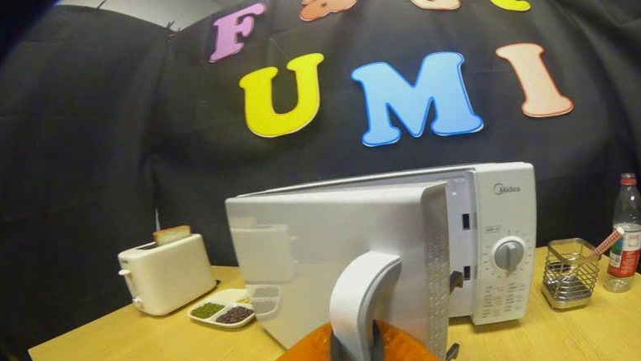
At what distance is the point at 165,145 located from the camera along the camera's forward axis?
97.3 centimetres

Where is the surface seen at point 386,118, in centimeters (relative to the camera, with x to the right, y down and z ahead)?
(18.1, -20.5, 73.5)

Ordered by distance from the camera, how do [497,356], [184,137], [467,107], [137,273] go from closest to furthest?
[497,356]
[137,273]
[467,107]
[184,137]

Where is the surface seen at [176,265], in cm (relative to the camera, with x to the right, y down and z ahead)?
(-32.3, 19.5, 50.9)

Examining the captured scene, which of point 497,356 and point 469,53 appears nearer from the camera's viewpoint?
point 497,356

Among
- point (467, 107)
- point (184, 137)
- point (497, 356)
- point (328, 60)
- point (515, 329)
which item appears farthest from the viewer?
point (184, 137)

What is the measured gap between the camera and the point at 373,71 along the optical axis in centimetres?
76.2

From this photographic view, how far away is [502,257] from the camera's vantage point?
249mm

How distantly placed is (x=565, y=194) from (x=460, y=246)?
50.1cm

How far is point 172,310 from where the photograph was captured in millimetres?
455

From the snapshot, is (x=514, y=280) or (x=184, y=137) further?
(x=184, y=137)

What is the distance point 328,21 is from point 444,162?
28.19 inches

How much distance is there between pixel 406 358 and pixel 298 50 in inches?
39.73

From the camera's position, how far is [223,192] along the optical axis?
894 mm

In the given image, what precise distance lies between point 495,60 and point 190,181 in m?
1.106

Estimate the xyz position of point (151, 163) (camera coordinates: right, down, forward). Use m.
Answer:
(-0.702, -0.108, 0.971)

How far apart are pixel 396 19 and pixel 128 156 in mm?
1118

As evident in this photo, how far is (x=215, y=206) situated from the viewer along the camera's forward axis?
898 mm

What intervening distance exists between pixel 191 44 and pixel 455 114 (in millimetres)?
1173

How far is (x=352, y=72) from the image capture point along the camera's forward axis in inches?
31.10

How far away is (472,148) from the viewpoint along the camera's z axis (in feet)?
2.044

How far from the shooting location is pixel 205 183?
3.004 ft

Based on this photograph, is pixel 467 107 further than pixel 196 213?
No
